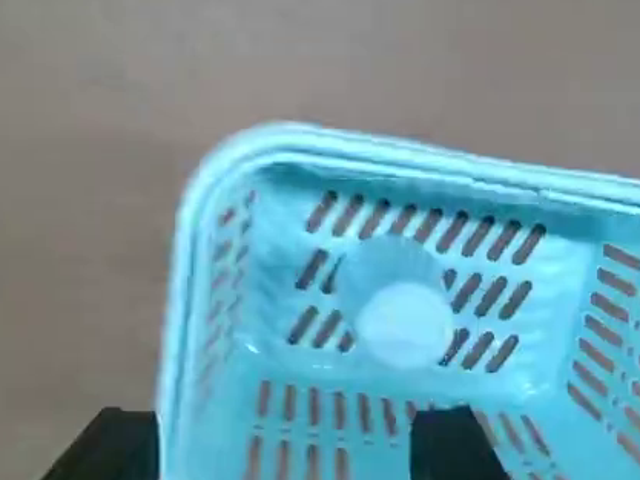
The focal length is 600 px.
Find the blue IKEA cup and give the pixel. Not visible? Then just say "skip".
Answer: (x=402, y=313)
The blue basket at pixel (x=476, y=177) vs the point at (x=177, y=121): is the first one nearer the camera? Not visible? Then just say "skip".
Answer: yes
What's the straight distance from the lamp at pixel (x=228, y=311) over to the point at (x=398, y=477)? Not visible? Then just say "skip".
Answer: skip
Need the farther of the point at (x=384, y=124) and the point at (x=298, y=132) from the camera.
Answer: The point at (x=384, y=124), by depth.
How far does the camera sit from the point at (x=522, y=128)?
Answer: About 395mm from the camera.
